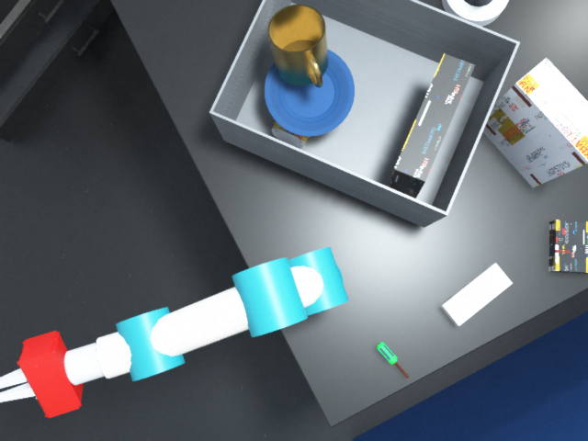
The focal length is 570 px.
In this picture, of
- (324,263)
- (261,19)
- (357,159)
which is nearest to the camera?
(324,263)

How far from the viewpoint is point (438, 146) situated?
0.89 meters

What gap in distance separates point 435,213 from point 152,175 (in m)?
1.16

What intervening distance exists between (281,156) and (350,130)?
160mm

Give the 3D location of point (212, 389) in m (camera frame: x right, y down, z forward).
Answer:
(-0.247, 0.513, 1.746)

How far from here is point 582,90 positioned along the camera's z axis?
1.06 m

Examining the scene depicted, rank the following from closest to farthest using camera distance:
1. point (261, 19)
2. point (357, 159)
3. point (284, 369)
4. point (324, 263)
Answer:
1. point (324, 263)
2. point (261, 19)
3. point (357, 159)
4. point (284, 369)

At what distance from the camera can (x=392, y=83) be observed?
1070 mm

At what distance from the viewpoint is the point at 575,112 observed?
846 mm

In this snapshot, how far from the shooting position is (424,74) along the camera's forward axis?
1.07 metres

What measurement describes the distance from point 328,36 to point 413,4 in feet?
0.68

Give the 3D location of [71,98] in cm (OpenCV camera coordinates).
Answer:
(-72.4, -39.5, 186.5)

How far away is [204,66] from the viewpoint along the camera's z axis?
1.08m

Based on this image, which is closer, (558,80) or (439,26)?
(558,80)

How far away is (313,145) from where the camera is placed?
1058 mm

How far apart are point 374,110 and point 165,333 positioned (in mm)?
554

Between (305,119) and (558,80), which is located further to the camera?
(305,119)

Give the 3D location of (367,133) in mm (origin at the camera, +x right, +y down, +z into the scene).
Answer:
(136, -160, 1059)

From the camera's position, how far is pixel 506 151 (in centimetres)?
103.1

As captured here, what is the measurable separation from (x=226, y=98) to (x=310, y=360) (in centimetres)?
47.4

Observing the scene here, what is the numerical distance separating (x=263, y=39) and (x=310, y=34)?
0.319 feet

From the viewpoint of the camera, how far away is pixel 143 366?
0.80 meters

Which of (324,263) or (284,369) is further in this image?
(284,369)
